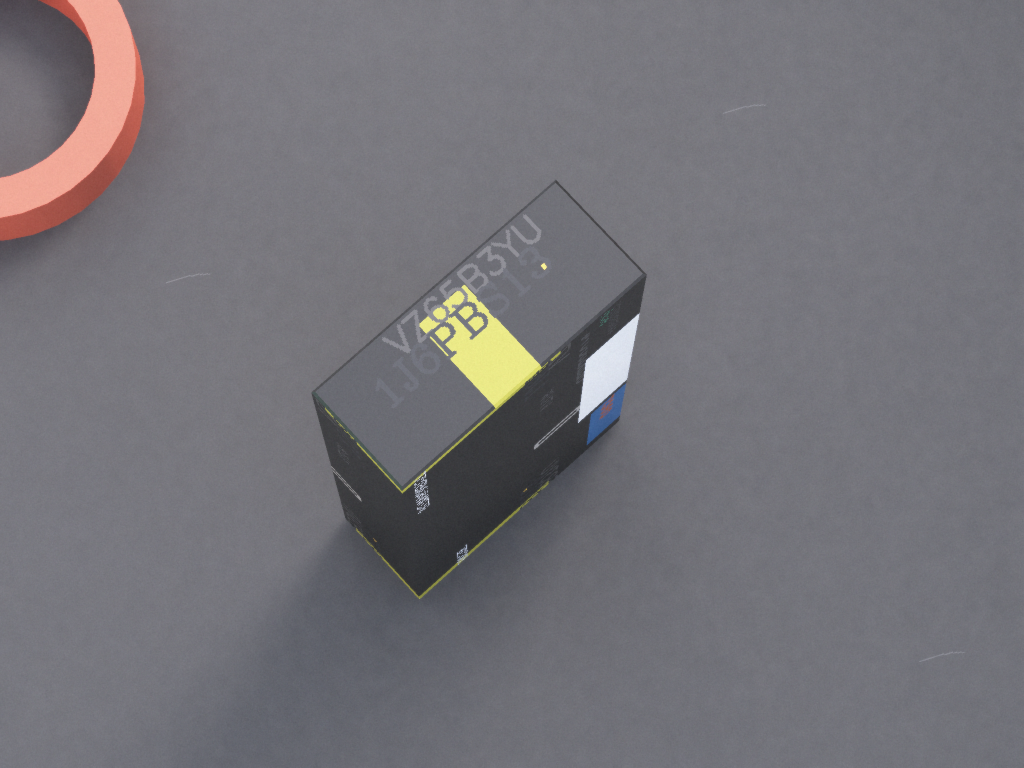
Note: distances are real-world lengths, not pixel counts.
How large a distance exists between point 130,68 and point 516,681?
0.241 metres

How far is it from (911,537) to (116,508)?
26.2 cm

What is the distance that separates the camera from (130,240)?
36.89 inches

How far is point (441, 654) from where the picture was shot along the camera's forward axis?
2.965 ft

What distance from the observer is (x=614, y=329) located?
782mm

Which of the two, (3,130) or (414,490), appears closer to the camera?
(414,490)

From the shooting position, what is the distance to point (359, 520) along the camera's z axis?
2.893ft

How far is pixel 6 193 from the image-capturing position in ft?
3.004

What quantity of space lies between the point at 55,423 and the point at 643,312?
200 millimetres

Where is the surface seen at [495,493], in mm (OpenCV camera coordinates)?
(-5, 34, 853)

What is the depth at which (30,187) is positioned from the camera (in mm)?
916

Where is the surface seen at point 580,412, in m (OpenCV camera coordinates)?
(0.021, 0.009, 0.851)

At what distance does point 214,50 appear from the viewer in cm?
95.4

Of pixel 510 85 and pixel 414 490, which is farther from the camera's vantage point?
pixel 510 85

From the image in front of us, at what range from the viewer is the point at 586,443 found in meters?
0.909

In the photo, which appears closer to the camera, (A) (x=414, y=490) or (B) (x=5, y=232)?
(A) (x=414, y=490)

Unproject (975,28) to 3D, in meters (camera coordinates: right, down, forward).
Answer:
(0.160, -0.123, 0.957)

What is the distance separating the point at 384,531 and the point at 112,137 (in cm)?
17.5

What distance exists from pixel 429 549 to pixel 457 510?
24 millimetres

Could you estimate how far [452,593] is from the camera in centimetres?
90.9

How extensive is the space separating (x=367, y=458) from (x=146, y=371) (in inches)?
7.79
